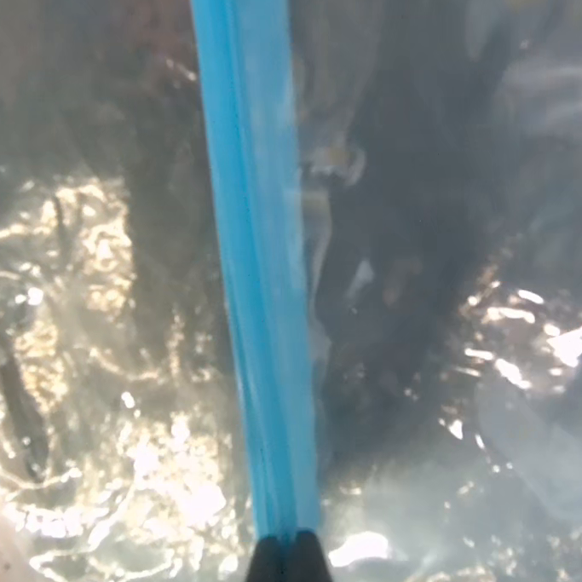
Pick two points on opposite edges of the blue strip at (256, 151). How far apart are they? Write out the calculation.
Real size ≈ 1.2 cm
Endpoints: (210, 156), (297, 148)
Size in the image = √((297 - 210)² + (156 - 148)²) = 87 px
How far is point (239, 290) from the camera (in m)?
0.09
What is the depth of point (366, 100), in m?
0.08
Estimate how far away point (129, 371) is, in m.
0.10
